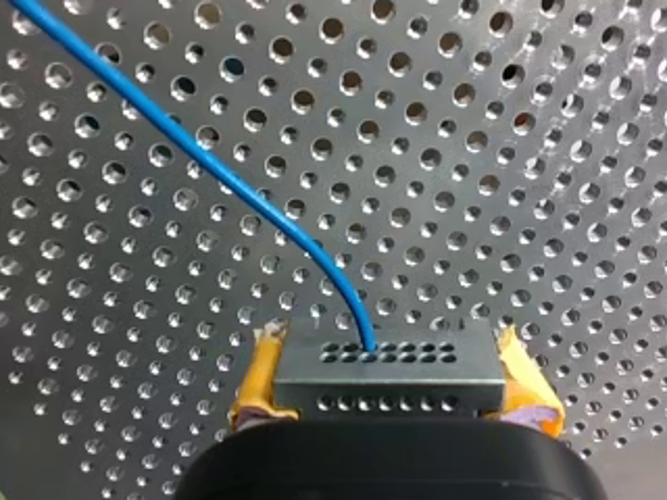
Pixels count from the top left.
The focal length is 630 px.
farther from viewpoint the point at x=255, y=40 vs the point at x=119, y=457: The point at x=119, y=457.
